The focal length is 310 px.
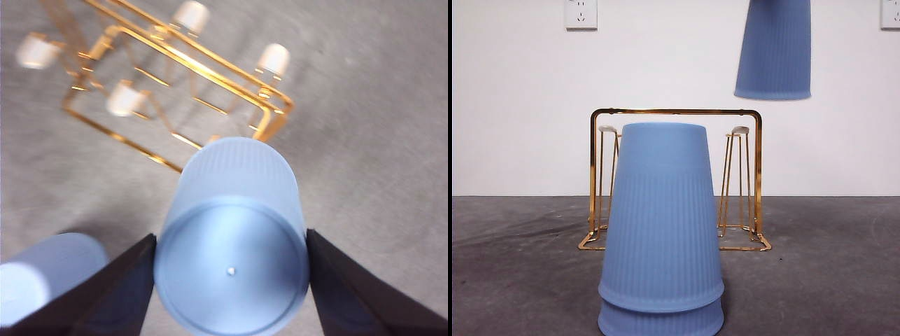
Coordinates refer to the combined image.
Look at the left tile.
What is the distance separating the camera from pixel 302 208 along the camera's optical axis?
15.80 inches

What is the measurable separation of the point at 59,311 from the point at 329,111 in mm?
403

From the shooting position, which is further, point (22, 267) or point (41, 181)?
point (41, 181)

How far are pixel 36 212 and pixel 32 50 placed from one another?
200mm

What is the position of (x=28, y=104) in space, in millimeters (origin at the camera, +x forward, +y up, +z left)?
(381, 76, 242)

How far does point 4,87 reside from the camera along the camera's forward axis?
380mm

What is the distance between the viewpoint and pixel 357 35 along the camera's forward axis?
44.1 centimetres

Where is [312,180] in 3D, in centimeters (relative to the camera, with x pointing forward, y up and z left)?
(40.7, -1.8, -10.7)

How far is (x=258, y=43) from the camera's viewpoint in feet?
1.390

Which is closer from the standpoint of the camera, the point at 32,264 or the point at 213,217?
the point at 213,217

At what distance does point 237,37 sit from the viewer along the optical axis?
1.384 ft

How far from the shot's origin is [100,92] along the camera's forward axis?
1.288 ft

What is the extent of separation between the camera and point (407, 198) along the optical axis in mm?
419

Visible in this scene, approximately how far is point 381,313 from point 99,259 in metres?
0.352

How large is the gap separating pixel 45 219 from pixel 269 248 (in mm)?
342

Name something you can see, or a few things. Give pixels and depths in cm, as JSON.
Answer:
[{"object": "cupholder", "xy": [272, 59], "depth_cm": 27.1}]

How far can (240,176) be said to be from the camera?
12.4 centimetres

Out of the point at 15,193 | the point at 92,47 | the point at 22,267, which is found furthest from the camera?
the point at 92,47
